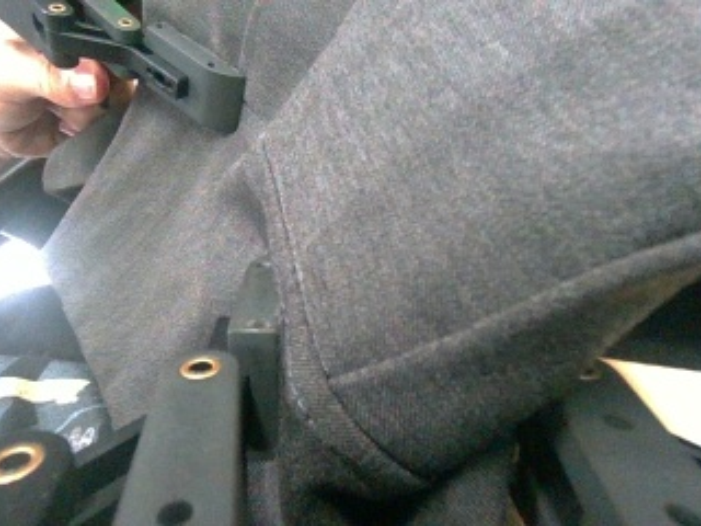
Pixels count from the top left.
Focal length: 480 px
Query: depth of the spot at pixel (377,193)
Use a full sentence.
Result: The spot at pixel (377,193) lies at roughly 3.2 inches from the camera.
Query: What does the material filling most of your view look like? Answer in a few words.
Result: Dark grey fabric with seams
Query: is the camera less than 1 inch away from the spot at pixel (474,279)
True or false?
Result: False.
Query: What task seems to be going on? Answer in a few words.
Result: Handling a piece of clothing
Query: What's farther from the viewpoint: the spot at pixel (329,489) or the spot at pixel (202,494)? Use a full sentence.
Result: Comparing the spot at pixel (329,489) with the spot at pixel (202,494), the object at greater depth is the spot at pixel (329,489).
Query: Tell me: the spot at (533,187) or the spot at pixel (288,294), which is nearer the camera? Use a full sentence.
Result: Of the spot at (533,187) and the spot at pixel (288,294), the shallower in depth is the spot at (533,187).
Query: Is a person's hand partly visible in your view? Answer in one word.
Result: Yes
